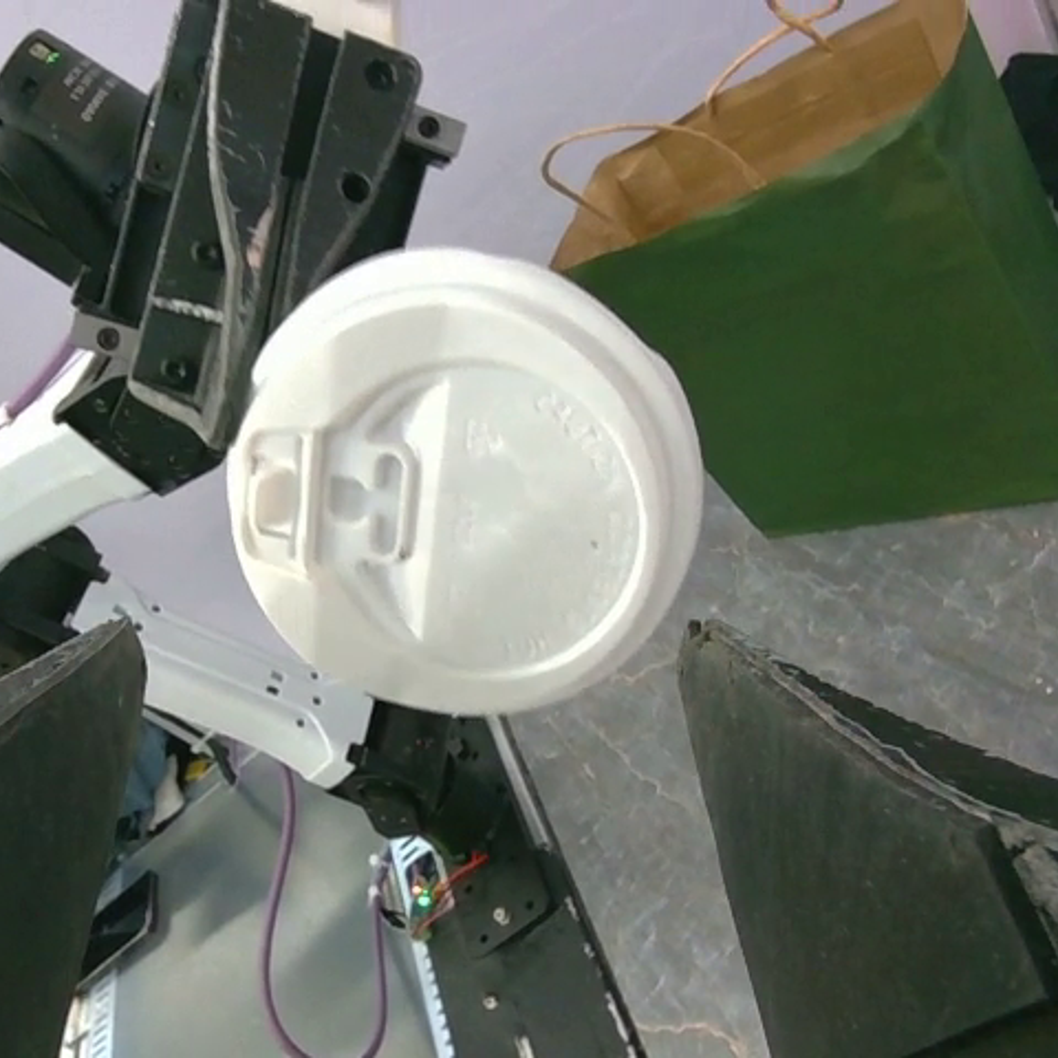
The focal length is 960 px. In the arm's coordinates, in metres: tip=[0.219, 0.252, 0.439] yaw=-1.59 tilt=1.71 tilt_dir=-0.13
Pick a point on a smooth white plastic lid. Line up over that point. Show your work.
Smooth white plastic lid: pixel (466, 461)
Spot straight below the gripper: below the picture
Offset right in the picture ≈ 0.014 m
Offset up in the picture ≈ 0.032 m
Picture right, in the arm's axes = (cos(yaw), sin(yaw)) = (cos(-1.59), sin(-1.59)) = (-0.019, -1.000)
Picture up, in the arm's axes = (-sin(yaw), cos(yaw)) = (1.000, -0.019)
Move = offset right × picture right + offset up × picture up = 0.014 × (-0.019, -1.000) + 0.032 × (1.000, -0.019) = (0.032, -0.015) m
Target = tip + move = (0.219, 0.252) + (0.032, -0.015) = (0.251, 0.237) m
Distance to move = √(0.032² + (-0.015)²) = 0.035 m
Lined up before moving (within 0.02 m)? 0.035 ≥ 0.02, so no
